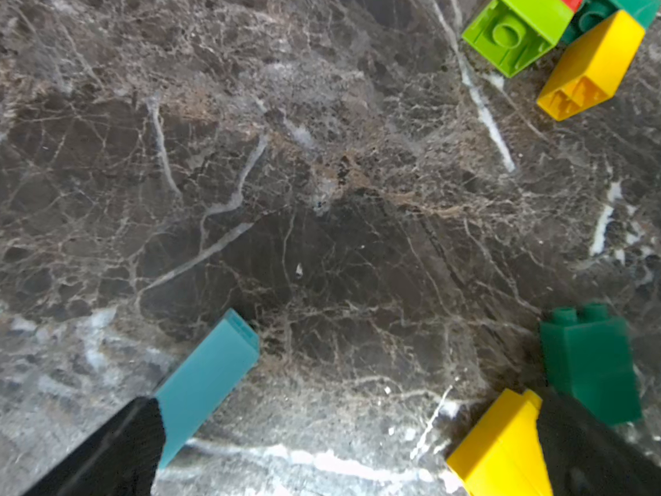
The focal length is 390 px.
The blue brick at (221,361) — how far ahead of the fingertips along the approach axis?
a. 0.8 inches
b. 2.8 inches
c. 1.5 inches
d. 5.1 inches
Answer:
a
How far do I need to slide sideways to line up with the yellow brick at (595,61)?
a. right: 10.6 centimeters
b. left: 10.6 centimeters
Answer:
a
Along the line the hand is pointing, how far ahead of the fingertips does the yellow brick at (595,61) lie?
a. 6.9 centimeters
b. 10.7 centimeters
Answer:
b
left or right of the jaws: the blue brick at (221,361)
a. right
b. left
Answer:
b
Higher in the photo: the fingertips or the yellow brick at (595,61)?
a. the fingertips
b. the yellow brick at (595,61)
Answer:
b
